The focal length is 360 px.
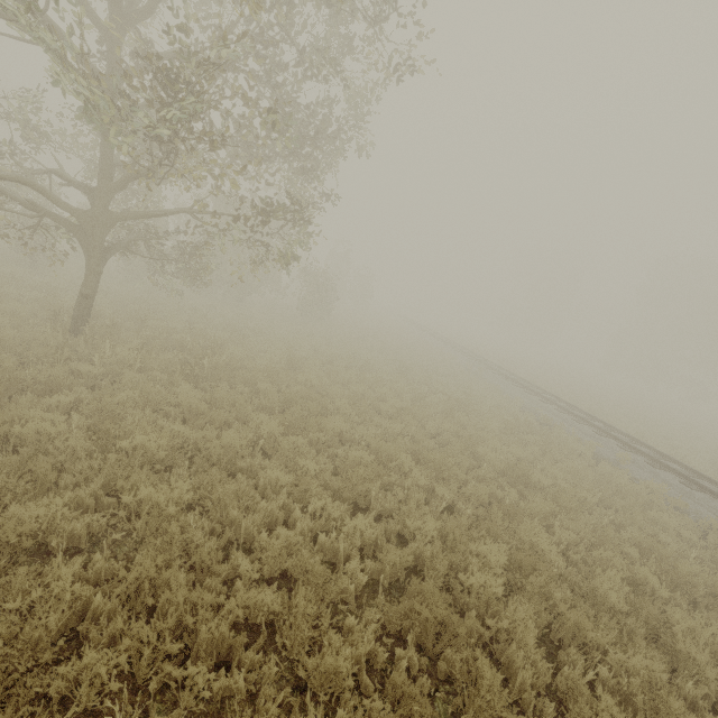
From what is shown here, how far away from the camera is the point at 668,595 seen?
5.81 meters

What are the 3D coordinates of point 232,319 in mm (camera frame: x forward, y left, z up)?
(16203, 5696, 1798)

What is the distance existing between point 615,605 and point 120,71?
48.1 ft

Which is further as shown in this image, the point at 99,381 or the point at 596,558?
the point at 99,381

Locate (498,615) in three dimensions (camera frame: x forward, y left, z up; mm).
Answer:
(4805, -1869, -3431)

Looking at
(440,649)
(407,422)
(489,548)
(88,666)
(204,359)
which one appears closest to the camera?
(88,666)

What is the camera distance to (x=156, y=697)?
10.3ft

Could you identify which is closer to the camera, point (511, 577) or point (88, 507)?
point (88, 507)

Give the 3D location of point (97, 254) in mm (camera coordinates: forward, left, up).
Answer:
(9367, 6835, 2737)

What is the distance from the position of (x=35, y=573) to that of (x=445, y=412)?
10540 millimetres

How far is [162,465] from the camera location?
19.6 feet

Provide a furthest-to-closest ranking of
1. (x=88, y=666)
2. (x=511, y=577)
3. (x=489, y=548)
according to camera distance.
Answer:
(x=489, y=548), (x=511, y=577), (x=88, y=666)

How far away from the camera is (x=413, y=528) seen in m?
5.80

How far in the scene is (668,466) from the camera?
12.5 m

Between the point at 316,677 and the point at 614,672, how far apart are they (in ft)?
13.0

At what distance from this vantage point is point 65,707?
290cm

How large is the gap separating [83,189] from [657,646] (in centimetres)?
1485

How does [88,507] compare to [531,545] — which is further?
[531,545]

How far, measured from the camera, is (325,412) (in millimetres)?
9992

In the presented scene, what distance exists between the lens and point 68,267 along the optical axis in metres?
17.6

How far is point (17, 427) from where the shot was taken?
199 inches
